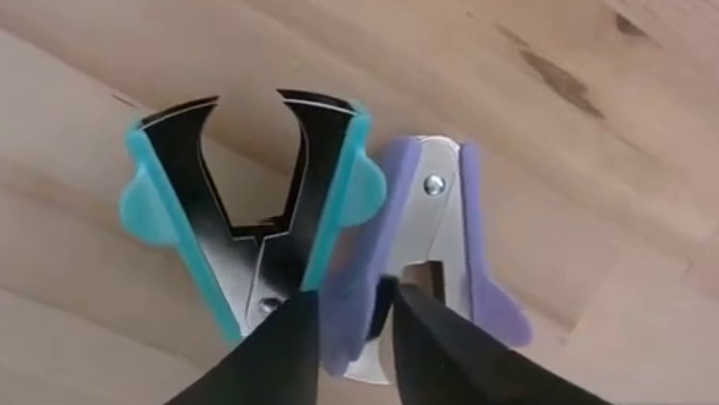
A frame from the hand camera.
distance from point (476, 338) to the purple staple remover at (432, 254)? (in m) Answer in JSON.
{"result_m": 0.037}

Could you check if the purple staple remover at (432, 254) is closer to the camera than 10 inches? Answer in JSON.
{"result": true}

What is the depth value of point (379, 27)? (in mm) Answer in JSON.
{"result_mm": 115}

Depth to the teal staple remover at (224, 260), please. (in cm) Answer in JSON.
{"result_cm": 10.1}

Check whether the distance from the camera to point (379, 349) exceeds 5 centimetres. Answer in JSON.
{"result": true}

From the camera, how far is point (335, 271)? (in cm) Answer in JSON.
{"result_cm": 11.7}

